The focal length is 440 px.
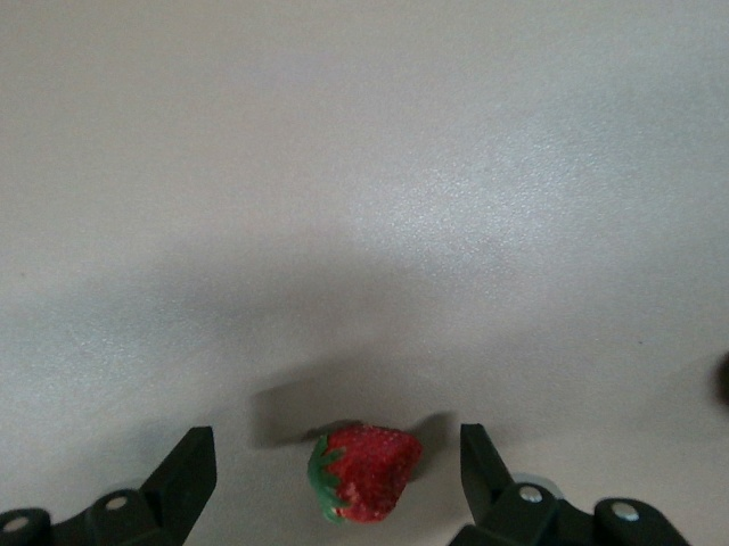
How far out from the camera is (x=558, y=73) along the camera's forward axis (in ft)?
0.506

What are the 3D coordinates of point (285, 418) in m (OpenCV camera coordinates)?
(-0.030, 0.053, 0.163)

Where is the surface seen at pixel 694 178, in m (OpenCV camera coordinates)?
(0.116, -0.034, 0.155)

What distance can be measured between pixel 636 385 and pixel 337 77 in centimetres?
15.5

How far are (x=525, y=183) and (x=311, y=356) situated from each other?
0.325 ft

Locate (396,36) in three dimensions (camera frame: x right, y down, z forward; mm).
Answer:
(10, -84, 155)

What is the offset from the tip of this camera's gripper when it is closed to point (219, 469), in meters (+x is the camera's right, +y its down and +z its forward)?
(-0.045, 0.013, 0.001)

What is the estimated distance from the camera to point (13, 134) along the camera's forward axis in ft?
0.524

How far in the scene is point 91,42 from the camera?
157 mm

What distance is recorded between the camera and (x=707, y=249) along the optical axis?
156 mm

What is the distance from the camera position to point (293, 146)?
0.158m

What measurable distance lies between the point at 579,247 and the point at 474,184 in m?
0.044

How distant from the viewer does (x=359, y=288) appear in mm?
160

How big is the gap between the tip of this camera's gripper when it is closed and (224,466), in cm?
4.4

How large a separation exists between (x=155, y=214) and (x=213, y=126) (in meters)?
0.038

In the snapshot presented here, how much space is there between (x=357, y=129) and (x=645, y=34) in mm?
106

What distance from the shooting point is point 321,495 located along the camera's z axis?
14.4 centimetres

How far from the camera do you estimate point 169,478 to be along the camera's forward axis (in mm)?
118

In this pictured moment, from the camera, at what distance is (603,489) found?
0.529 feet

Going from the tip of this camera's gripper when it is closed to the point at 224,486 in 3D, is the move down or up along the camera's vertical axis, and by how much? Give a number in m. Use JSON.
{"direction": "down", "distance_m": 0.020}

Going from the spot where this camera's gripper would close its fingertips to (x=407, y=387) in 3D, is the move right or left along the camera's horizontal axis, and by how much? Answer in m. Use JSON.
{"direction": "right", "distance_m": 0.025}

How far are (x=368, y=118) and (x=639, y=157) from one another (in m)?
0.097
